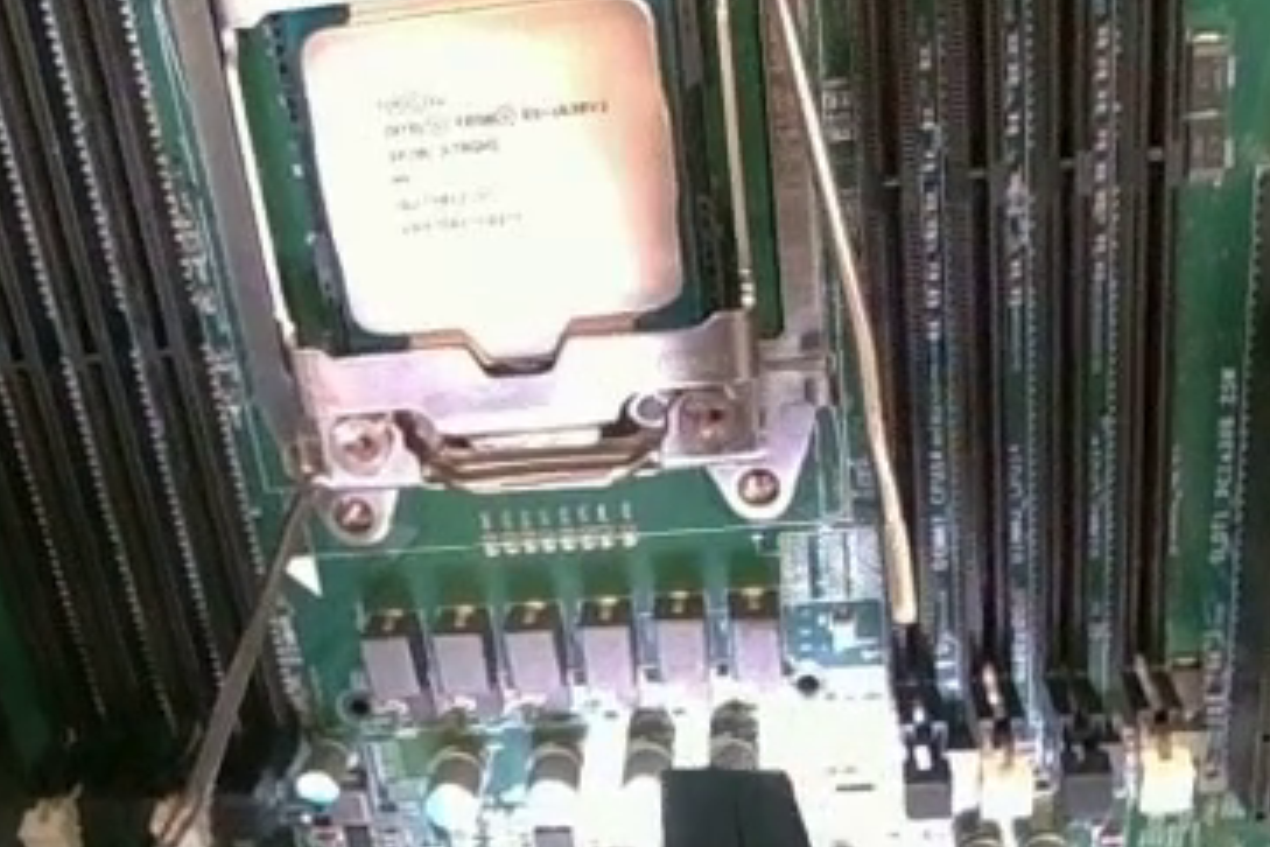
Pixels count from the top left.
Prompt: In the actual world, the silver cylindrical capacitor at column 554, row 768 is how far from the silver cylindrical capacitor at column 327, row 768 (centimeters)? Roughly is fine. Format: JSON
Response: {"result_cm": 3}

